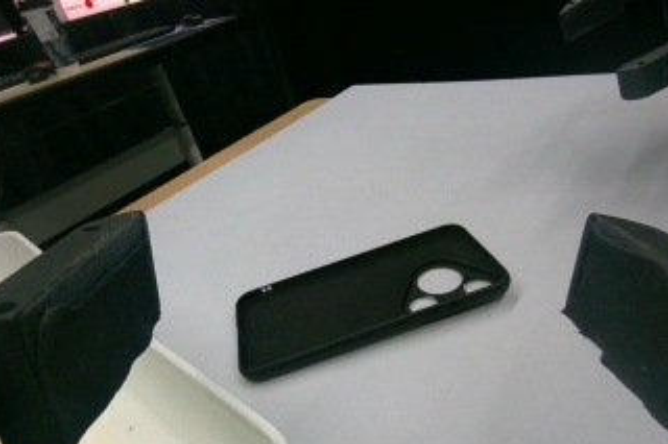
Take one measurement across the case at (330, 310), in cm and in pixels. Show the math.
Real size ≈ 17.1 cm
Edges: (239, 342), (491, 254)
Apparent size = √((491 − 239)² + (342 − 254)²) = 267 px
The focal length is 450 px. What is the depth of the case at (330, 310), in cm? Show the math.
Distance from the camera = focal length × real size / apparent size = 450 × 17.1 / 267 = 28.8 cm
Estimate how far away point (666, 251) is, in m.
0.072
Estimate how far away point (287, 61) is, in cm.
152.4
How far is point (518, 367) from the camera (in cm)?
22.5
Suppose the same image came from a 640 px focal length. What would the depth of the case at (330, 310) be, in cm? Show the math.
Distance from the camera = focal length × real size / apparent size = 640 × 17.1 / 267 = 41.0 cm
